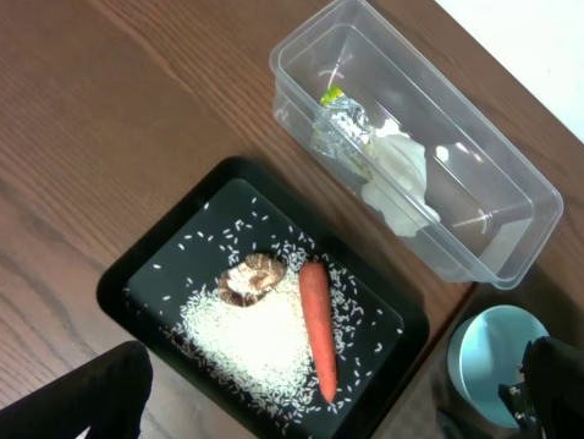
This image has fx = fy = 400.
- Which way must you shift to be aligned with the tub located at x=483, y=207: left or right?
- Right
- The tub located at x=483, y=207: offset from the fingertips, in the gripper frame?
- Right: 0.180 m, down: 0.132 m, forward: 0.382 m
